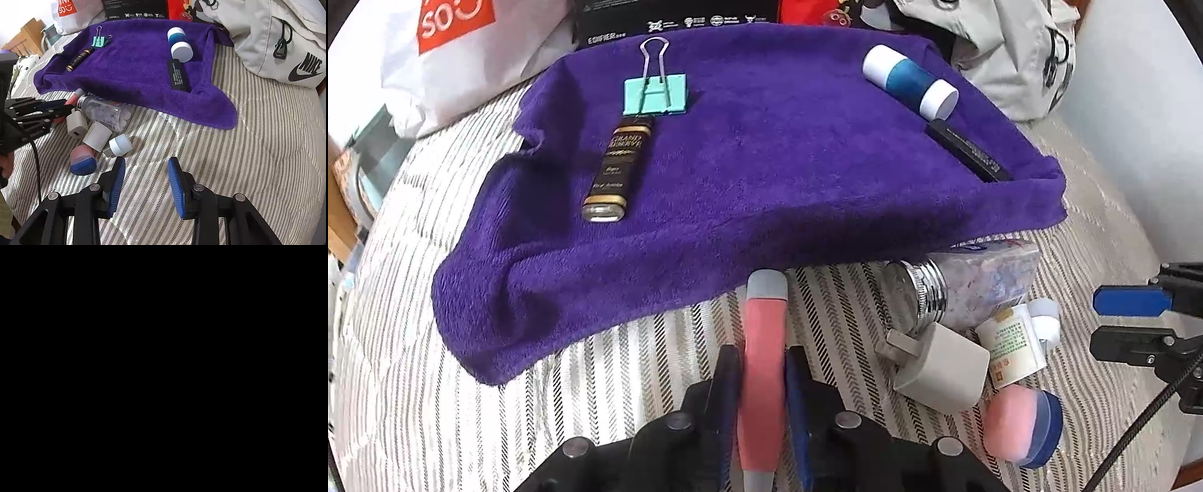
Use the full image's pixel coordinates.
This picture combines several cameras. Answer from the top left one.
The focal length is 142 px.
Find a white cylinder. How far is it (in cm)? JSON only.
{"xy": [97, 139], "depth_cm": 16.5}
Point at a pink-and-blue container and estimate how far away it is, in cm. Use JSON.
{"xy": [81, 160], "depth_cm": 15.9}
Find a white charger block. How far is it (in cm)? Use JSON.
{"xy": [76, 124], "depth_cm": 17.7}
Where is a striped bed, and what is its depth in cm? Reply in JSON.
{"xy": [247, 163], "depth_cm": 14.1}
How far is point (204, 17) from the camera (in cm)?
24.4
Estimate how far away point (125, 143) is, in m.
0.161
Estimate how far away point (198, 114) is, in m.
0.163
